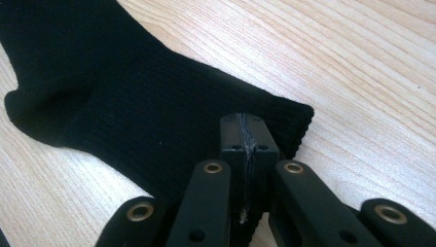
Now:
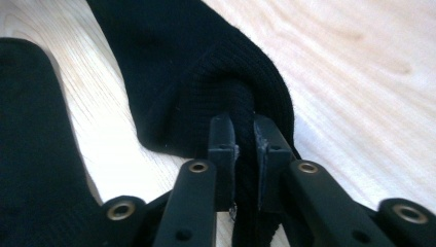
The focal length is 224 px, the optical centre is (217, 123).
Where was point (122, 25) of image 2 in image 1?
out of view
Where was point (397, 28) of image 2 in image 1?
out of view
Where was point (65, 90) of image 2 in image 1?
out of view
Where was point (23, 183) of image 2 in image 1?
[87, 49]
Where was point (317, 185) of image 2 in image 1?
on the gripper
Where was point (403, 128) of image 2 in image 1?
out of view
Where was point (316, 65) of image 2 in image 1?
out of view
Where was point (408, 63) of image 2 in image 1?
out of view
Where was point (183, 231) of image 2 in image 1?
on the gripper
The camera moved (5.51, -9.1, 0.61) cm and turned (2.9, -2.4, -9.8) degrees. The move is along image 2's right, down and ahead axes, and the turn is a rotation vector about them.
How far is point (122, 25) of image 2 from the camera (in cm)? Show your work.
Match in image 1: out of view, so can't triangulate
Depth ~ 17.0 cm
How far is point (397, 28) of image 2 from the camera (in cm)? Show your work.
Match in image 1: out of view, so can't triangulate
Depth ~ 17.8 cm
